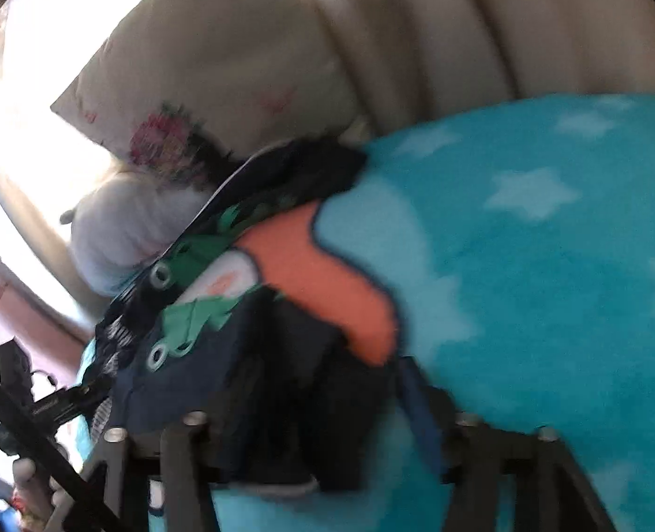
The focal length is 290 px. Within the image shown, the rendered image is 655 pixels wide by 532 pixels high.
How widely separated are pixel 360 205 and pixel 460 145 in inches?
3.96

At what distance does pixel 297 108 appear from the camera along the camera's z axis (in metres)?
0.25

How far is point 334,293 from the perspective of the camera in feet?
0.60

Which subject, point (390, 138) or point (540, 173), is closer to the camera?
point (540, 173)

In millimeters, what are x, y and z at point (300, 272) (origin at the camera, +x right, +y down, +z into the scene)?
(-20, 4, 212)

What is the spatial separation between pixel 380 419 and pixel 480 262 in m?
0.10

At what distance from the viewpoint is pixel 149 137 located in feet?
0.81

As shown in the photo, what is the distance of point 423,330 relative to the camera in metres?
0.13

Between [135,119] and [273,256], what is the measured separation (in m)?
0.21

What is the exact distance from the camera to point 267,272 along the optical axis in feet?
0.76

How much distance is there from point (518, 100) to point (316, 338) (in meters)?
0.30

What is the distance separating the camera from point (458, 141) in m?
0.21

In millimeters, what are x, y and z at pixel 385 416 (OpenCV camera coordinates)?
(26, 67, 115)

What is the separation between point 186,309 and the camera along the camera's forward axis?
249mm

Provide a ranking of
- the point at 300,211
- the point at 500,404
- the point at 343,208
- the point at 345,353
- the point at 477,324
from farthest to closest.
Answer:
1. the point at 300,211
2. the point at 343,208
3. the point at 345,353
4. the point at 477,324
5. the point at 500,404

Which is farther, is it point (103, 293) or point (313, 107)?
point (103, 293)

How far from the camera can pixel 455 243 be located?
0.16 m
